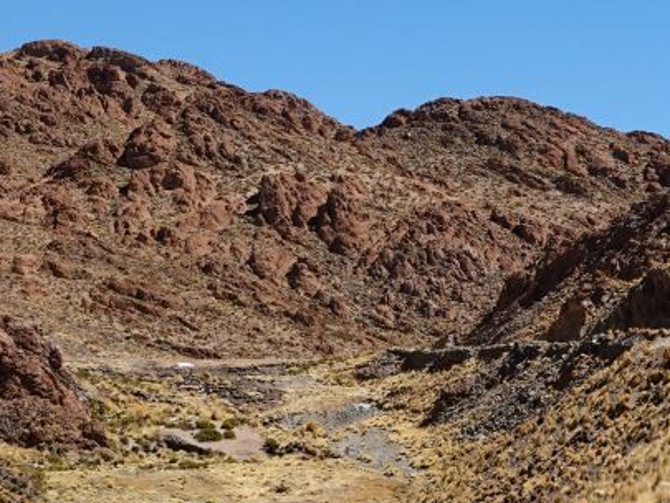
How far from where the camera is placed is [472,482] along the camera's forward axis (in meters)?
37.1

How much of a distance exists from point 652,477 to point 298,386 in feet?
205

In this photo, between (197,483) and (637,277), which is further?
(637,277)

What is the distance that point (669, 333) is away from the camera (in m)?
56.1

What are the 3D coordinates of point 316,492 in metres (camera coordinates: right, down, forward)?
(-0.58, 8.57, 42.67)

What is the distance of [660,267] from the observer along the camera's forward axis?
63.1 metres

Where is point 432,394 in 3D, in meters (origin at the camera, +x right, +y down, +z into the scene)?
(5.43, 7.91, 65.15)

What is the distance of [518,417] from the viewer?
1930 inches

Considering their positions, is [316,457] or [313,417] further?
[313,417]

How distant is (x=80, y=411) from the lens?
158ft

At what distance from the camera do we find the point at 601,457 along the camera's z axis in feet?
95.0

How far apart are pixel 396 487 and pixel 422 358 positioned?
3454 centimetres

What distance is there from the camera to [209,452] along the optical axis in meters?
50.3

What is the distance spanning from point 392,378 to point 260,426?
21348 mm

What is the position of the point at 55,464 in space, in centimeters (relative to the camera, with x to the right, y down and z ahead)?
(-968, 743, 4311)

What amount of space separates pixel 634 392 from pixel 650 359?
146 inches

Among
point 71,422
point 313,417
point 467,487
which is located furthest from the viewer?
point 313,417

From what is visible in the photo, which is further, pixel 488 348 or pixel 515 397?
pixel 488 348

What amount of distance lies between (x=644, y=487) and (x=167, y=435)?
121 ft

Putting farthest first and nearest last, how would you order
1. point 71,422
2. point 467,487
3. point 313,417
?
point 313,417
point 71,422
point 467,487

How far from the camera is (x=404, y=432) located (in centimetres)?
5755

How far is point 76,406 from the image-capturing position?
158 ft

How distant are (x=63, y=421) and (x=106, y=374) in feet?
84.3
